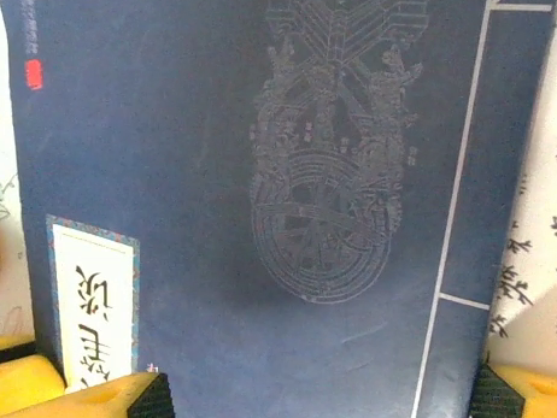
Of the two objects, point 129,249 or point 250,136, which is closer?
point 250,136

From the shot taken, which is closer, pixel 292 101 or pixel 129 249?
pixel 292 101

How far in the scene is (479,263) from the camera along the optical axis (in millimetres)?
83

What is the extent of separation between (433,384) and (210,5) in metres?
0.09

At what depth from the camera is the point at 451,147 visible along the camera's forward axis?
0.08 m

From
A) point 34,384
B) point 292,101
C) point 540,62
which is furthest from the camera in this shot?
point 34,384

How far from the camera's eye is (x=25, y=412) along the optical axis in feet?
0.25

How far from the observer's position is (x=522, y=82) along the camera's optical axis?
0.07 metres

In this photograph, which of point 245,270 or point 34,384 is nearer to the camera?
point 245,270

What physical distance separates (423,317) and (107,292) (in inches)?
3.41

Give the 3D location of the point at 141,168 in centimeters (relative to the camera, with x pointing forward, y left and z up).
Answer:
(11.9, 3.4, 1.0)

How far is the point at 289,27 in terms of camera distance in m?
0.10

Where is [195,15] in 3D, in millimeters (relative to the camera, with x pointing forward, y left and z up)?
(105, 18, 43)

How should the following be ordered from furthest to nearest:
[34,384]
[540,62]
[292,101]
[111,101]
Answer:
1. [34,384]
2. [111,101]
3. [292,101]
4. [540,62]

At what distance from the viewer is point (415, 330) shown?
0.09 m

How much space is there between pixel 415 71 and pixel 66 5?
9.3 cm

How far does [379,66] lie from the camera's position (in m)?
0.09

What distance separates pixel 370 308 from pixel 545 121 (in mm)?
48

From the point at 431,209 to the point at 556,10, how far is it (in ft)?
0.13

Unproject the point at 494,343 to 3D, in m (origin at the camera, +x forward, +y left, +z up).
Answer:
(0.087, -0.041, -0.026)

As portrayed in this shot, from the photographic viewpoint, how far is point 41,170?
0.14m

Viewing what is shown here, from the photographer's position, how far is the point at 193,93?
108 mm

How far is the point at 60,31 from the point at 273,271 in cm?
8.3
